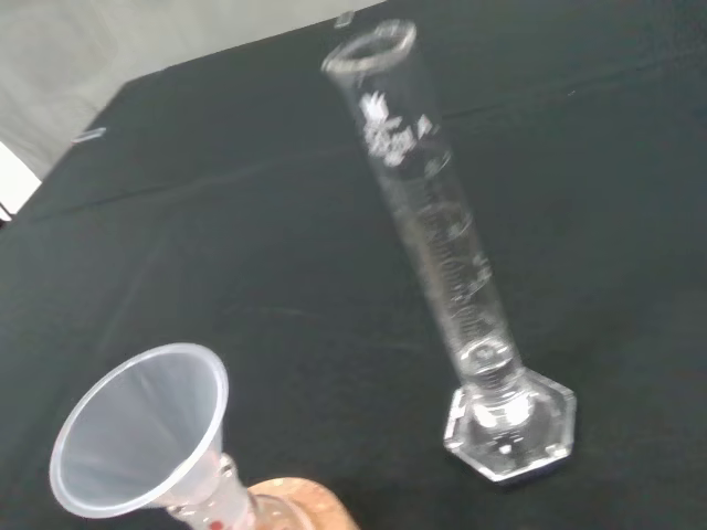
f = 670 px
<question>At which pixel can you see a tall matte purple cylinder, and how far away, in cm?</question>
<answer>The camera can't see the tall matte purple cylinder from here.</answer>
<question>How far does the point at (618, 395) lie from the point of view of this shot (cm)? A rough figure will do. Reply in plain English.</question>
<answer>The point at (618, 395) sits about 31 cm away.</answer>
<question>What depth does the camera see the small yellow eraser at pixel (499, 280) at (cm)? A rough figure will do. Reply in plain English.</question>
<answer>This image doesn't seem to have a small yellow eraser in it.</answer>
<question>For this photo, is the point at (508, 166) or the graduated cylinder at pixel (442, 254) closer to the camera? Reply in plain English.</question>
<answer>Going with the graduated cylinder at pixel (442, 254).</answer>
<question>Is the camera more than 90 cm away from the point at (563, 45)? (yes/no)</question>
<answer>no</answer>
